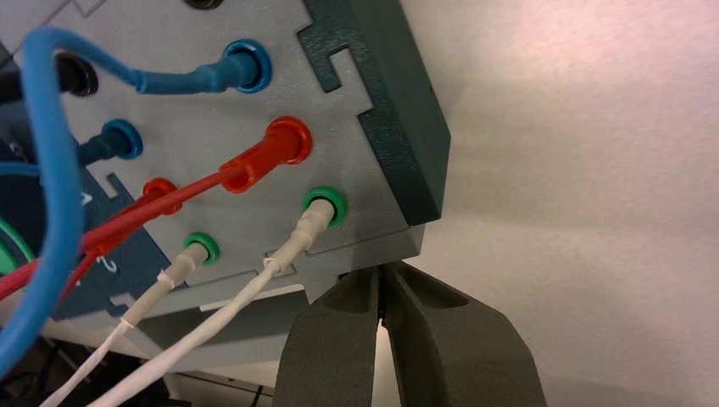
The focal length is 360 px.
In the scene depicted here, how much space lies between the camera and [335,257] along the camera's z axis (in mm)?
120

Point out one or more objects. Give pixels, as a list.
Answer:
- white wires (292, 244)

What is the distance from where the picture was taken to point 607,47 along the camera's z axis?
146mm

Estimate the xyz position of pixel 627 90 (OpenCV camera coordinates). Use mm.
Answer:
(114, -47, 151)

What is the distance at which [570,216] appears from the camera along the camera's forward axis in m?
0.181

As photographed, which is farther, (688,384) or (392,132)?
(688,384)

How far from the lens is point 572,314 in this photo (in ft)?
0.678

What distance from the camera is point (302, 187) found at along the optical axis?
112 millimetres

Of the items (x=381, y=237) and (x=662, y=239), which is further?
(x=662, y=239)

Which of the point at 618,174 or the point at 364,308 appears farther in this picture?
the point at 618,174

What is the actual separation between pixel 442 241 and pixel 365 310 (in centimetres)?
13.0

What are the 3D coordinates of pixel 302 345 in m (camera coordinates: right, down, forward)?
(-0.011, 0.029, 0.071)

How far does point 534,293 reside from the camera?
207mm

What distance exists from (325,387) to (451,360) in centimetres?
2.5

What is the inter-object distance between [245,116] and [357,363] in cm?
7.5

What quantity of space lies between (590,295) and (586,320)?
0.019m

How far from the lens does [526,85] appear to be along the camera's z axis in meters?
0.159

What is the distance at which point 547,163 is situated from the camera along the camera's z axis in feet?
0.567
